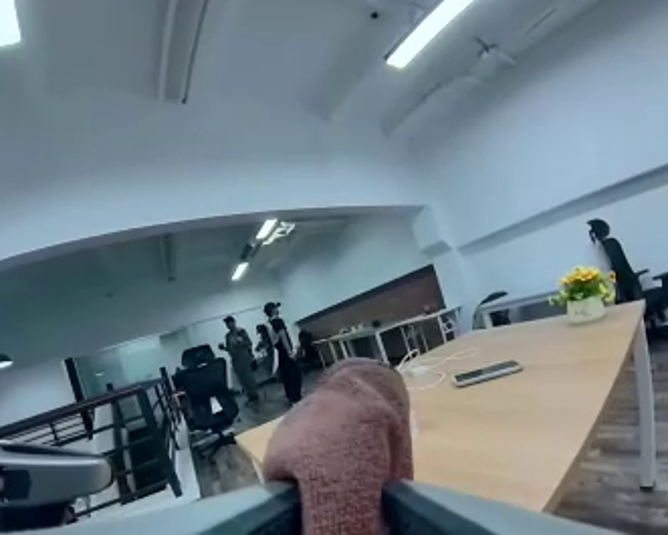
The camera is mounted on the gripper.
Which is at less depth: the surface at <473, 116> or the surface at <214, 204>? Answer: surface at <214, 204>
Given the surface at <225, 479> and the surface at <515, 194>, return the one farther from the camera. Answer: surface at <515, 194>
Does the surface at <118, 206> appear deeper in the image than the surface at <245, 196>? Write 1 for yes and 0 for no. Answer: 0
What is the distance between the camera and the surface at <134, 138> in feet? Digits only. Answer: 7.7
From the surface at <225, 479>, how far is the surface at <134, 138> in feet? Digits only. Answer: 9.8
What is the Euclidean distance between the surface at <118, 206> and the surface at <245, 196> in feet? Digits only. Answer: 3.4
Judging from the image, how far is the surface at <214, 204> from the surface at <515, 194> in feet? Digits only. Answer: 9.8
